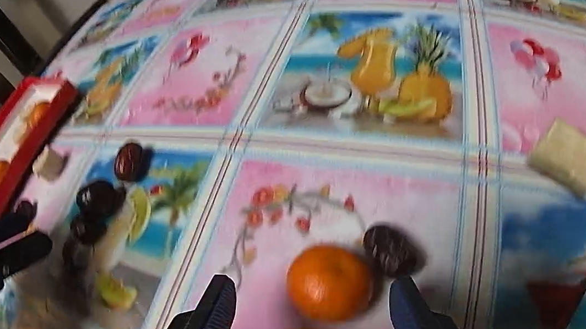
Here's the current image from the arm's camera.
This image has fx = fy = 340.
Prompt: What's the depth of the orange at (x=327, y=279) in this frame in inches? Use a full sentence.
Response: The camera sees the orange at (x=327, y=279) at a depth of 5.0 in.

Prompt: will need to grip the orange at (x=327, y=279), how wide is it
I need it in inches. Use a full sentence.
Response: In reality, the orange at (x=327, y=279) is 1.4 in wide.

